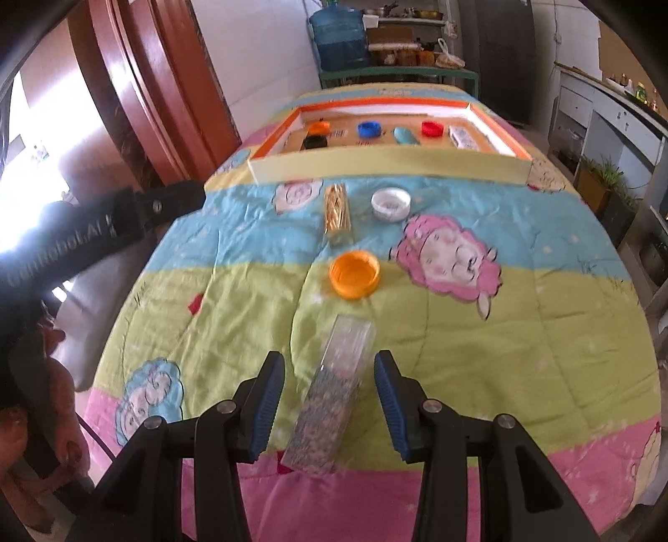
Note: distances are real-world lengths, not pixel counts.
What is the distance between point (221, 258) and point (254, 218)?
5.1cm

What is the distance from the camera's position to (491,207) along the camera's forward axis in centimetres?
18.4

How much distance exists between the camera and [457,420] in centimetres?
6.7

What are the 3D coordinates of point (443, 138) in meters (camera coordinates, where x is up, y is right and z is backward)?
(0.199, 0.146, -0.267)

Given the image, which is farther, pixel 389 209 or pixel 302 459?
pixel 389 209

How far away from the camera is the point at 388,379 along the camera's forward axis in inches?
3.71

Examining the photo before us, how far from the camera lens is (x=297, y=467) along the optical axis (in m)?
0.091

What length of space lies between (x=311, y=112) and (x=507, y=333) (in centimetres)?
43.8

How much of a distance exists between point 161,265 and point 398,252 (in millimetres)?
224

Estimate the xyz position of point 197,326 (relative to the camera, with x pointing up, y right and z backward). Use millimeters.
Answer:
(-25, -96, -165)

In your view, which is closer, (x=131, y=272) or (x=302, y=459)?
(x=302, y=459)

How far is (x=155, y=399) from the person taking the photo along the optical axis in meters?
0.136

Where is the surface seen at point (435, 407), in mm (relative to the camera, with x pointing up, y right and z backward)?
(-39, 35, -74)

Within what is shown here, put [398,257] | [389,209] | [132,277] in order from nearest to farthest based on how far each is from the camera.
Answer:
[398,257]
[389,209]
[132,277]

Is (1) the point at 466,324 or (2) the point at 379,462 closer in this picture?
(2) the point at 379,462

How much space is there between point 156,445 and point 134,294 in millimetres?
212

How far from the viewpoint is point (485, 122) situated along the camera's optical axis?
10.19 inches

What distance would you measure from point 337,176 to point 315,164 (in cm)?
2.5

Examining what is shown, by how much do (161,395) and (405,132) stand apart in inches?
14.04

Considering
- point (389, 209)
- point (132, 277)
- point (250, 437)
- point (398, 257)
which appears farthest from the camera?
point (132, 277)

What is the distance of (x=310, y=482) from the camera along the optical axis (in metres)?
0.100

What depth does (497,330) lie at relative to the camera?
0.126m

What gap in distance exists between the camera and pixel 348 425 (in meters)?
0.114
